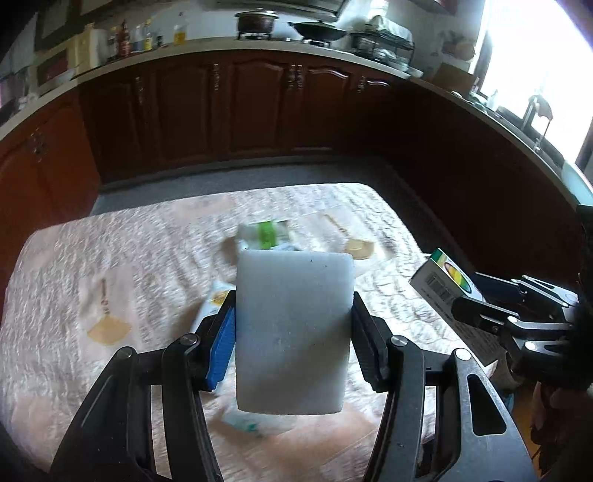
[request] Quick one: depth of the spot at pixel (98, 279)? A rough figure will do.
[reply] 10in
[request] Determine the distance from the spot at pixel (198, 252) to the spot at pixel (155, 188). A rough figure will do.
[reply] 45in
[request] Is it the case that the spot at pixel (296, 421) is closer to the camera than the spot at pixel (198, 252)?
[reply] Yes
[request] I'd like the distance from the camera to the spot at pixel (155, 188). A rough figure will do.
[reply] 45in
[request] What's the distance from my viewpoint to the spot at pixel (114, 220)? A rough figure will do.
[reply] 12in
